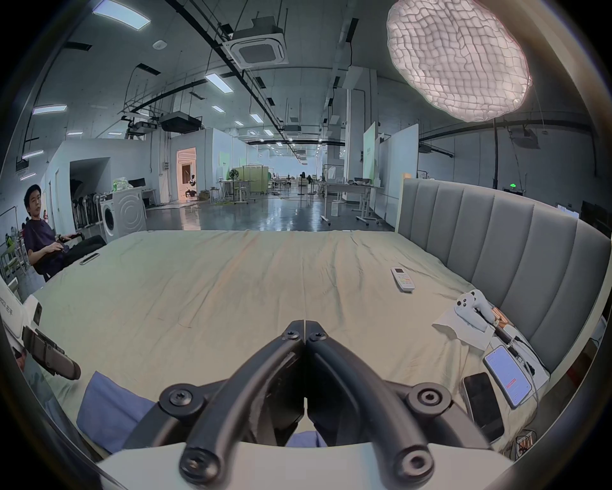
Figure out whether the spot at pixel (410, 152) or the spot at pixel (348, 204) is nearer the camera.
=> spot at pixel (410, 152)
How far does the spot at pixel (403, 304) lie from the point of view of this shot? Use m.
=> 0.43
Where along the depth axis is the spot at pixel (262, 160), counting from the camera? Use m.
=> 6.67
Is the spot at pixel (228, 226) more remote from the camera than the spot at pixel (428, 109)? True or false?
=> false
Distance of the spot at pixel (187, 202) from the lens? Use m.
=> 5.80
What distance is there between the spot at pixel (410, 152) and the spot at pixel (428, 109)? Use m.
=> 6.21
